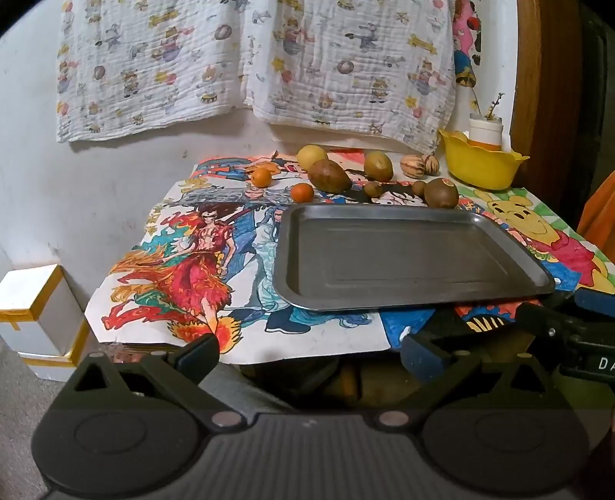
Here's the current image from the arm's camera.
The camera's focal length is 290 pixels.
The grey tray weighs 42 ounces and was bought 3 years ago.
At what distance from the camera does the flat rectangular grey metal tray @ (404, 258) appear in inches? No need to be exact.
12 inches
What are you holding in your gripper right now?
I am not holding anything.
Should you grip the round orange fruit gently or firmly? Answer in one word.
Gently
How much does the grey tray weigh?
42 ounces
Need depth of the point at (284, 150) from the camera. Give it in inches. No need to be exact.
24 inches
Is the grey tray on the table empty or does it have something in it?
It is empty
